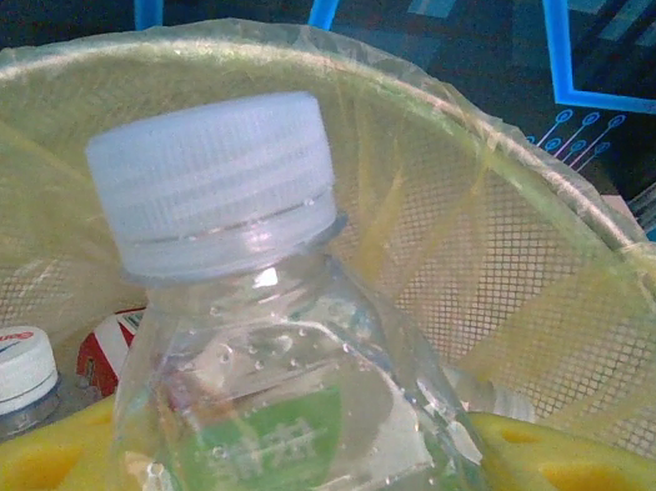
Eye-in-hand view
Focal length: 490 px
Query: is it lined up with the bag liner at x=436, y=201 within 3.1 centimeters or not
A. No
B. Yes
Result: A.
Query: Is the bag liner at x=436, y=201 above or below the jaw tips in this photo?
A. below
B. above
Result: B.
